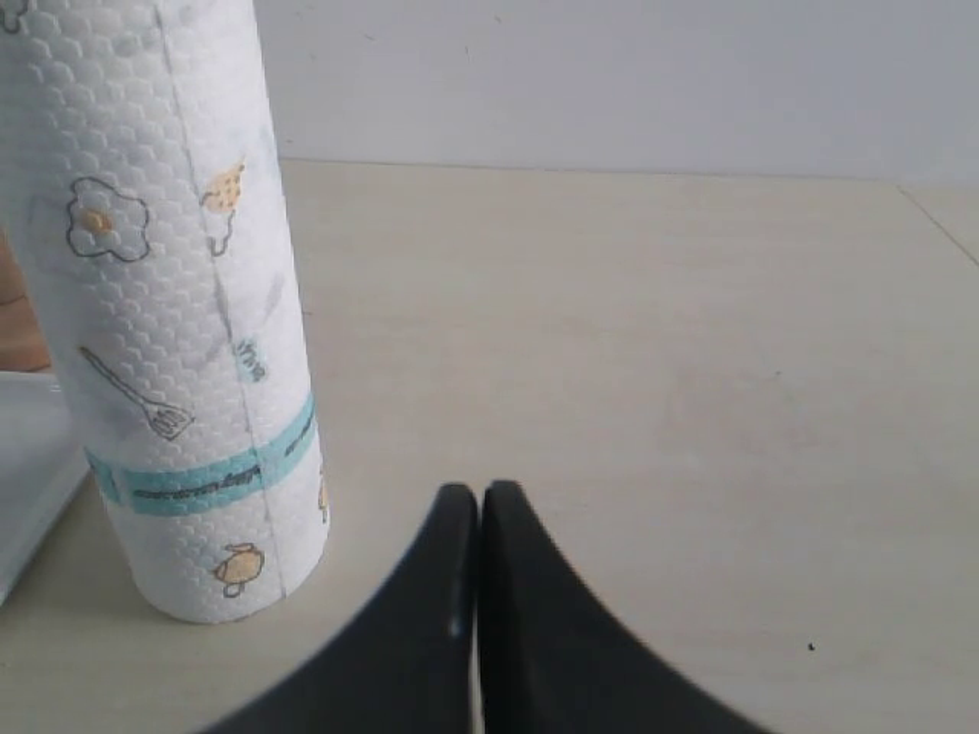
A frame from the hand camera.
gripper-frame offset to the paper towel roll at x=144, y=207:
left 9.0 cm, then up 3.3 cm, then forward 10.1 cm
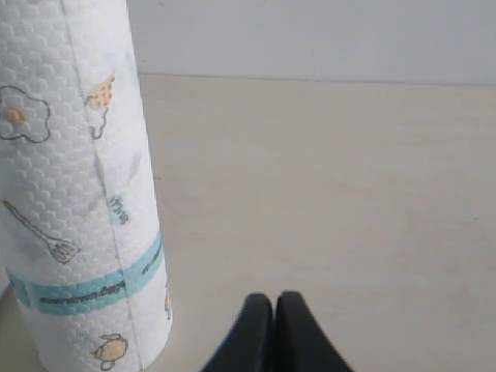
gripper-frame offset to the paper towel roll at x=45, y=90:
left 8.9 cm, then up 4.0 cm, then forward 10.0 cm
